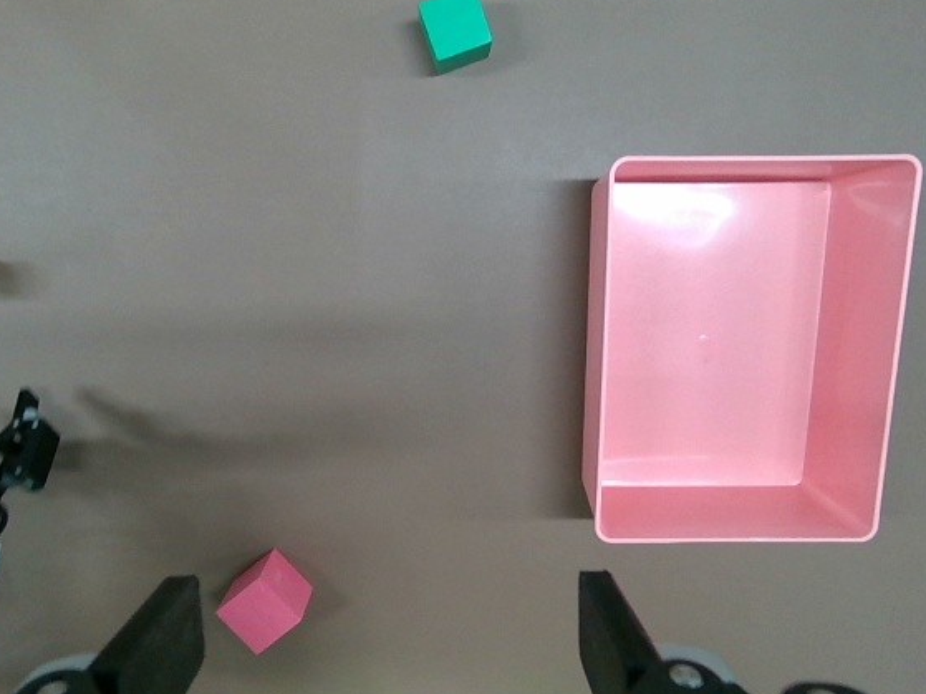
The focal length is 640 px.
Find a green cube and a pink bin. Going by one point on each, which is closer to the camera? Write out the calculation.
Green cube: pixel (453, 15), depth ≈ 52.9 cm
Pink bin: pixel (751, 275), depth ≈ 60.8 cm
Depths: 52.9 < 60.8
Closer to the camera: green cube
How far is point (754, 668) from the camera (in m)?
0.683
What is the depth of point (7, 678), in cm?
70.4
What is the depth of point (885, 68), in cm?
57.2
